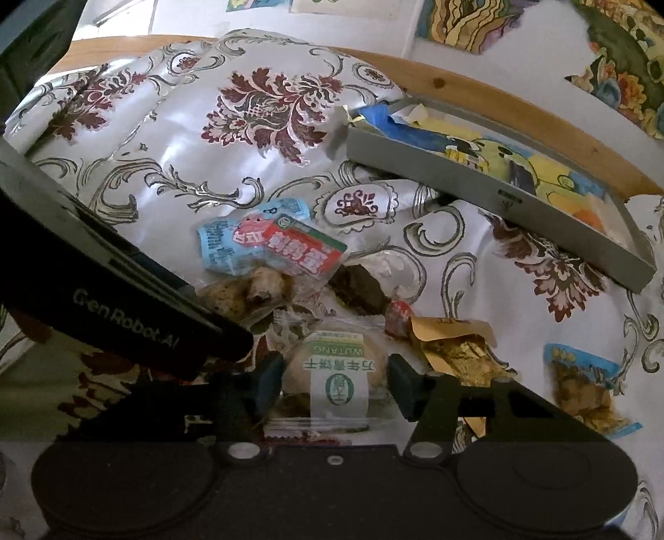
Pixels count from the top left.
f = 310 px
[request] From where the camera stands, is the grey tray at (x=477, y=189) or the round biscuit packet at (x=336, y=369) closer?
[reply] Going with the round biscuit packet.
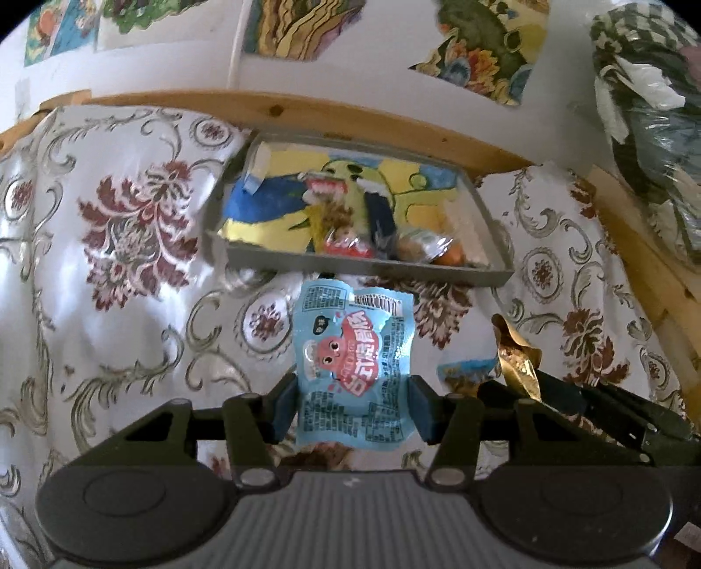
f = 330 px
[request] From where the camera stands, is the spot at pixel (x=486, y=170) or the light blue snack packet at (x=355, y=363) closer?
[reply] Going with the light blue snack packet at (x=355, y=363).
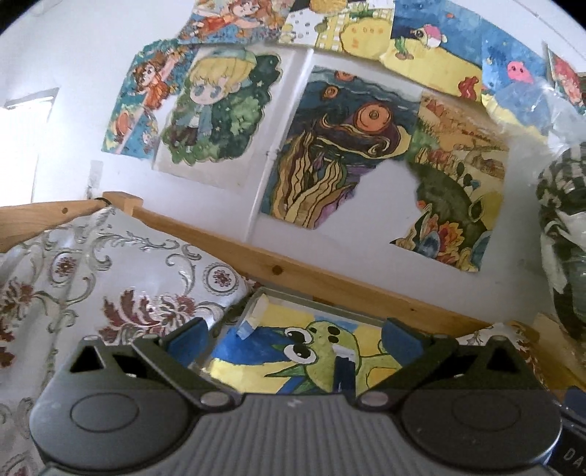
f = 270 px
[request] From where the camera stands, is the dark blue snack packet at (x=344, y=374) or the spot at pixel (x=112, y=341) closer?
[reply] Going with the spot at pixel (x=112, y=341).
